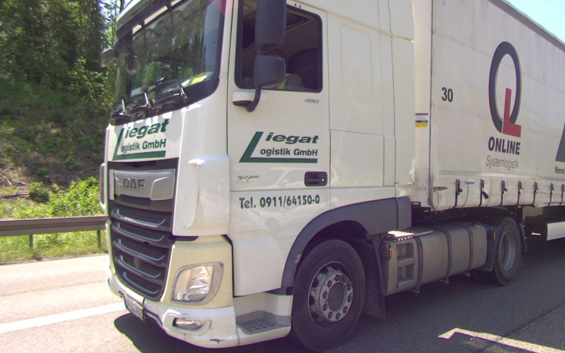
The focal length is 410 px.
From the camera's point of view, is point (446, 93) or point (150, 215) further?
point (446, 93)

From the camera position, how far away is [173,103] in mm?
3829

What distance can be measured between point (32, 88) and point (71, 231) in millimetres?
26773

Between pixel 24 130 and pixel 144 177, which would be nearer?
pixel 144 177

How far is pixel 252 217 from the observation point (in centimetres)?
307

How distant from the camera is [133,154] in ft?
15.0

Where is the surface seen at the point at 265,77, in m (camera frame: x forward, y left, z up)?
(3.24, 0.13, 0.75)

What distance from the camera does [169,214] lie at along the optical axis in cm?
391

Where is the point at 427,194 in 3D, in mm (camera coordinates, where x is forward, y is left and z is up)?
(4761, -1694, -207)

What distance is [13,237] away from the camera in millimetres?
8884

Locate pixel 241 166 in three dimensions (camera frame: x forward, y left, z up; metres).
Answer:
(3.06, 0.30, 0.07)

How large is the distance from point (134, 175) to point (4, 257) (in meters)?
5.46

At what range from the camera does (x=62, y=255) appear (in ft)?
28.7

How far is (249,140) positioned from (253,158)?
13 centimetres

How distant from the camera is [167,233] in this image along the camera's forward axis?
12.8 feet

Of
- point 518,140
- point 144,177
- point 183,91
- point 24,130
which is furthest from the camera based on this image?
point 24,130

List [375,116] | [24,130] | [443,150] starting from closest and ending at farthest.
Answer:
[375,116] → [443,150] → [24,130]

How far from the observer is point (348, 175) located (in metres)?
3.78

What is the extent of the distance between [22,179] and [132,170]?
1745 centimetres

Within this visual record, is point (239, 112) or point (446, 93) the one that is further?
point (446, 93)

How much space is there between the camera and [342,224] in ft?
14.5

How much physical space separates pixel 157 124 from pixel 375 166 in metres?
2.18

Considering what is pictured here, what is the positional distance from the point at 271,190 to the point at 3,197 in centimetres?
1761
